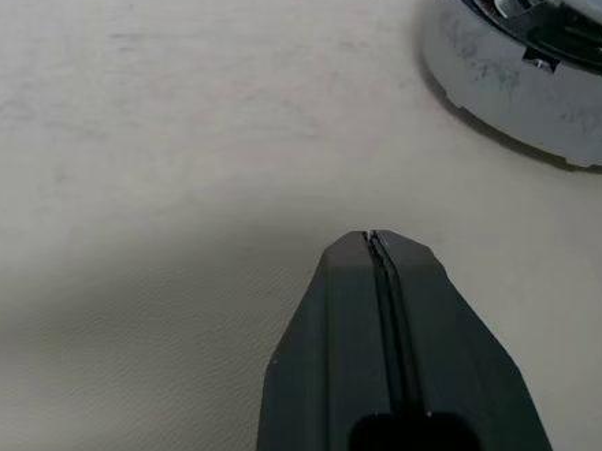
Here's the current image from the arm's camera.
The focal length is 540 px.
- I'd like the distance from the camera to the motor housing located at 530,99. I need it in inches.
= 4.9
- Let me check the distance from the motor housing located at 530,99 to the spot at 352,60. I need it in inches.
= 2.2
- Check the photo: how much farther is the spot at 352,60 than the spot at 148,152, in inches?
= 1.0
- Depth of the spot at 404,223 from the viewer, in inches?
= 4.7
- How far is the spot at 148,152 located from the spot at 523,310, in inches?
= 3.6
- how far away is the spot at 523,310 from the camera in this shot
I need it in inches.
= 4.2
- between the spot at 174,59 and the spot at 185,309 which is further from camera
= spot at 174,59
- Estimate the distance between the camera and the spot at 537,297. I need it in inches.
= 4.3
